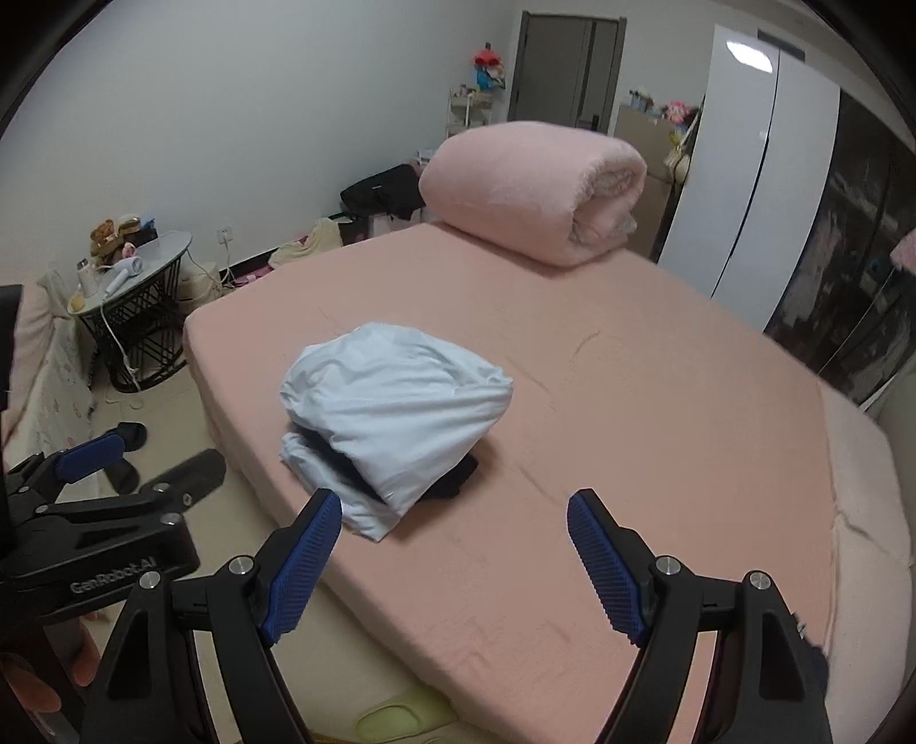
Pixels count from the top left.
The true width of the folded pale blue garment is twenty-seven centimetres.
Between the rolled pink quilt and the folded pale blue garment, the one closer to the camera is the folded pale blue garment.
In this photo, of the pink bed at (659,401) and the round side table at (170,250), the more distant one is the round side table.
